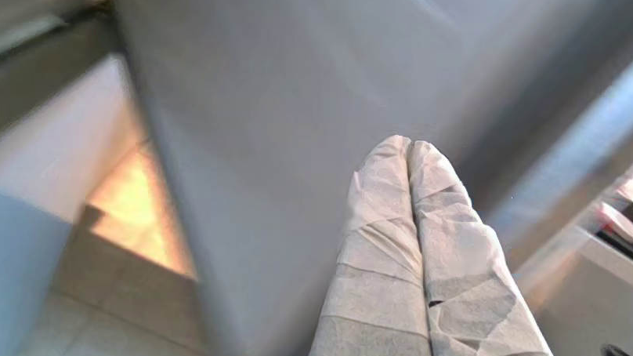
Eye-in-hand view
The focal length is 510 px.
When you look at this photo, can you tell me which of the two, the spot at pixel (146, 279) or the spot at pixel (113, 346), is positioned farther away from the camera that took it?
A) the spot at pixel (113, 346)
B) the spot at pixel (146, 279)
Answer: B
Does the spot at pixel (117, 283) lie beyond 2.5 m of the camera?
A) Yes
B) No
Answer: B
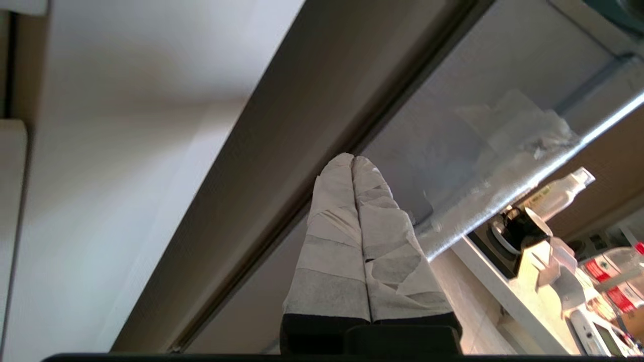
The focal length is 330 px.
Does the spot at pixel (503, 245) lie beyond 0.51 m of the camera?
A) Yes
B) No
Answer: A
